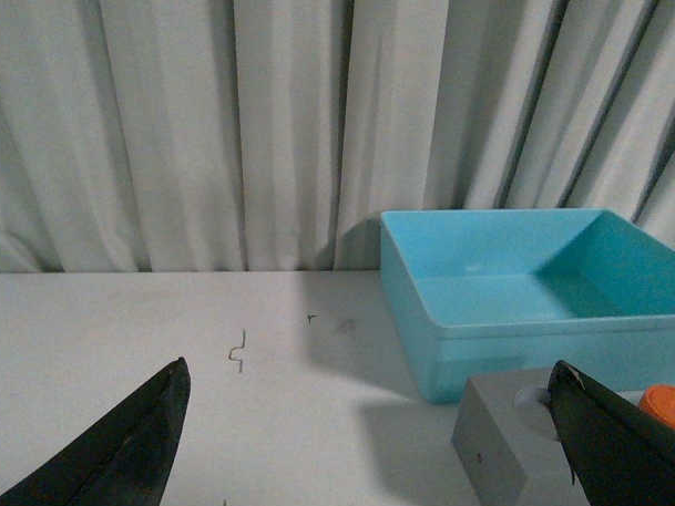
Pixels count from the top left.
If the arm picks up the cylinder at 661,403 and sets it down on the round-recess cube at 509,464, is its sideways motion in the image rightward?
no
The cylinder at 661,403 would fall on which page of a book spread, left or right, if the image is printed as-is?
right
